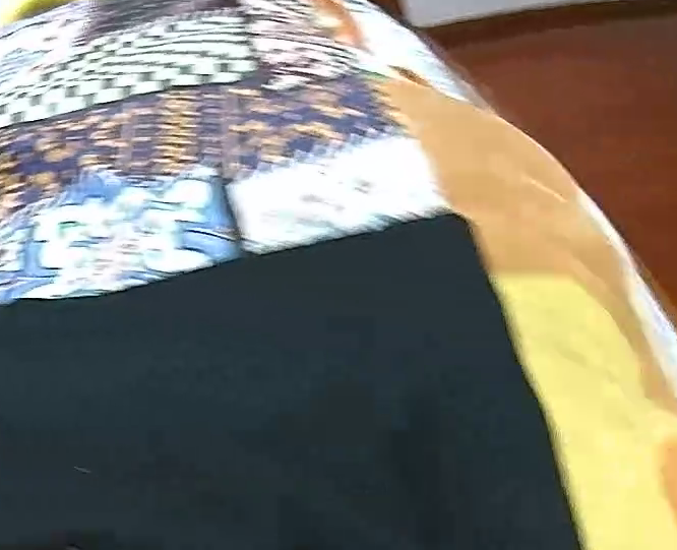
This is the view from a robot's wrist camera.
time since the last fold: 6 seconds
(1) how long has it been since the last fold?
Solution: 6 seconds
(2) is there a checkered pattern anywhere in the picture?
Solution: yes, near the top left
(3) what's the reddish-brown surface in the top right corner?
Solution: the floor
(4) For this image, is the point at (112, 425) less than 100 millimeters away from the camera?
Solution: no
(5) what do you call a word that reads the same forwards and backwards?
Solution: a palindrome
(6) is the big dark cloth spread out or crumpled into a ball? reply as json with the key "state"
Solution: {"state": "spread out"}
